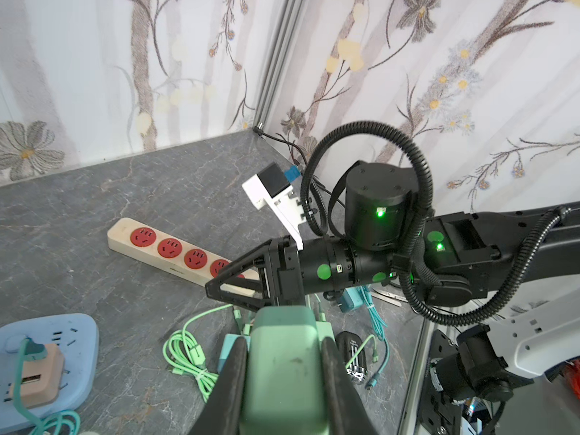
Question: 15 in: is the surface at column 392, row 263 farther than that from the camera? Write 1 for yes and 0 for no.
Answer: 0

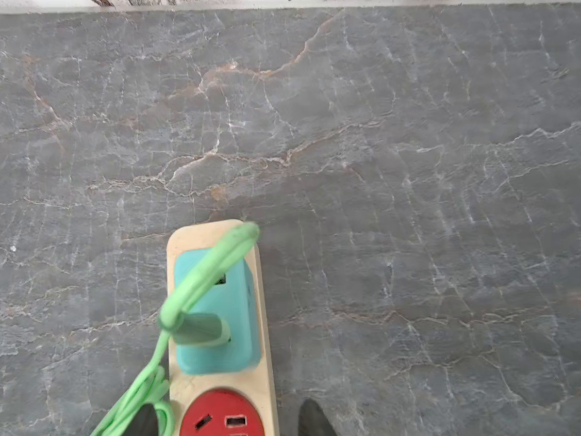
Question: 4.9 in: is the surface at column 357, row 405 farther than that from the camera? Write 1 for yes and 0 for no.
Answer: 1

